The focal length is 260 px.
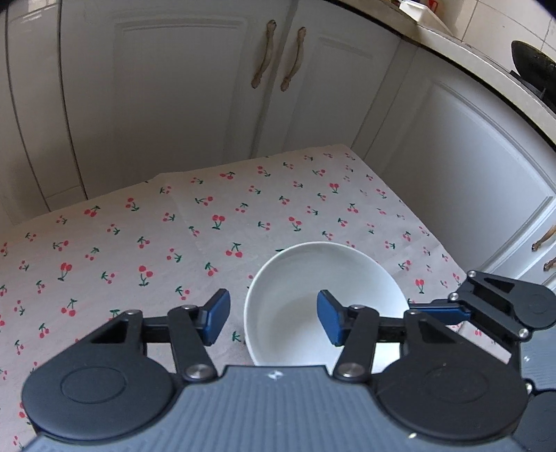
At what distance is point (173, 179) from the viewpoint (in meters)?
0.249

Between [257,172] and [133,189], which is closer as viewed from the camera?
[133,189]

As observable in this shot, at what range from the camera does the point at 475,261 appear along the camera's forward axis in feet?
1.805

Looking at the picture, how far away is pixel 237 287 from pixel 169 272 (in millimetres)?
56

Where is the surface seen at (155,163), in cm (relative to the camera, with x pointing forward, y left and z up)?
(45.2, 23.2, 13.3)

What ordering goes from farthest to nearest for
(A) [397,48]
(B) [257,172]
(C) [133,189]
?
1. (A) [397,48]
2. (B) [257,172]
3. (C) [133,189]

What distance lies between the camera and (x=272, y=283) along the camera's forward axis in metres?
0.161

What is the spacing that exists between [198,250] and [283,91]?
417mm

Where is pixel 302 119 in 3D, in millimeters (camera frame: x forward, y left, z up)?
(575, -62, 271)

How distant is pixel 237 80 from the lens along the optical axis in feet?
1.362

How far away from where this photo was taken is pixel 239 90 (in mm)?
435

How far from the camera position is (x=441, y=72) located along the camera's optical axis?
460mm

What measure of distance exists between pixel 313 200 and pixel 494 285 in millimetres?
205

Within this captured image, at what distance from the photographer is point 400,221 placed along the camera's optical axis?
0.987 ft

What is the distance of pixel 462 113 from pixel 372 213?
0.466 metres

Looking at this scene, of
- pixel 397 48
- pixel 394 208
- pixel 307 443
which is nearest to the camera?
pixel 307 443

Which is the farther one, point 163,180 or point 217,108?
point 217,108

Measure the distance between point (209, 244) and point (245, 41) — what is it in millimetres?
367

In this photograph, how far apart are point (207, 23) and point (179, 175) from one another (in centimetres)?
26.7

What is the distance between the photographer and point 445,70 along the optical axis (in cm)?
44.6

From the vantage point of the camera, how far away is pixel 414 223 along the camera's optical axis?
30.7 cm

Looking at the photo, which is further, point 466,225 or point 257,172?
point 466,225

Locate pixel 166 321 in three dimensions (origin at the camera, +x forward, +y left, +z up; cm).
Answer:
(9.3, 4.4, -3.5)
